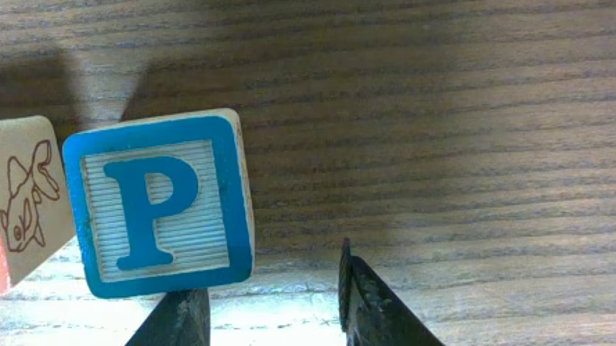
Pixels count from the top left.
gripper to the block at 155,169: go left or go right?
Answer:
left
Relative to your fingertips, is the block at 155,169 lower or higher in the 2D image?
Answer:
higher
